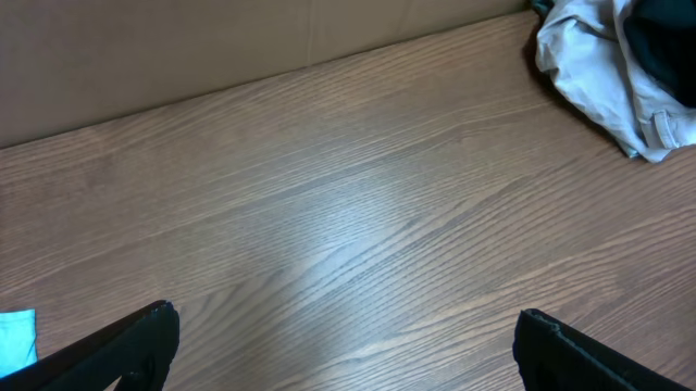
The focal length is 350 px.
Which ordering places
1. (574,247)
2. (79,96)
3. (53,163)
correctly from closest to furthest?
(79,96) < (53,163) < (574,247)

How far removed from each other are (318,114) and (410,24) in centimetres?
18.8

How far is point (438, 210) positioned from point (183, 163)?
340 mm

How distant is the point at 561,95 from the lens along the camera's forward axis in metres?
0.545

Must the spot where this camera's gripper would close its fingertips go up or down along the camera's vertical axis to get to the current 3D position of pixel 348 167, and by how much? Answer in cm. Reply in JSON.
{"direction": "up", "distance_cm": 7.2}

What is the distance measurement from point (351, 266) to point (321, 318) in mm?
72

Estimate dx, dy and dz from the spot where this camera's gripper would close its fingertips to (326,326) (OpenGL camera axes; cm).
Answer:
(-2.6, -12.1, -32.4)

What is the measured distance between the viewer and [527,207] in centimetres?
48.8

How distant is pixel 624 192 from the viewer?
51.1 centimetres

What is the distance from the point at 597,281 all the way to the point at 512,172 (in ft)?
0.602

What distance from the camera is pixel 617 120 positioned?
0.495 meters

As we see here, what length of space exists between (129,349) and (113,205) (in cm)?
43.1

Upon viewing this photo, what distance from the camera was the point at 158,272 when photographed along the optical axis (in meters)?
0.416

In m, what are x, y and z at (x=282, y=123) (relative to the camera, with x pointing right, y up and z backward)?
(-0.092, 0.100, -0.483)

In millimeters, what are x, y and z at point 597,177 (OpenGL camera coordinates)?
(363, 28, -513)

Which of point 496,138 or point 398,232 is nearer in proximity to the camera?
point 398,232

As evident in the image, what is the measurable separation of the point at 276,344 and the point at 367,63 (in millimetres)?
402

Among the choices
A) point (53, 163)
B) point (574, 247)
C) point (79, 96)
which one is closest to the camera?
point (79, 96)

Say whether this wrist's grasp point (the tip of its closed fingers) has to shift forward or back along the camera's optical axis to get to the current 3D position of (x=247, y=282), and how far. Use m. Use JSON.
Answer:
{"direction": "forward", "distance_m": 0.328}

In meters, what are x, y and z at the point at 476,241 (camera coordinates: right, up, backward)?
(0.168, -0.060, -0.468)

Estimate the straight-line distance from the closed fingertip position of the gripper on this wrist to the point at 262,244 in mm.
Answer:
359

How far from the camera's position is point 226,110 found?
1.572ft

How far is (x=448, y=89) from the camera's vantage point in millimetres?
526

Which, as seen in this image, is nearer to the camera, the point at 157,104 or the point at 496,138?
the point at 157,104

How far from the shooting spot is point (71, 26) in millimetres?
306

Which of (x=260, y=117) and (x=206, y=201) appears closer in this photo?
(x=206, y=201)

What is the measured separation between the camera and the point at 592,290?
0.466 meters
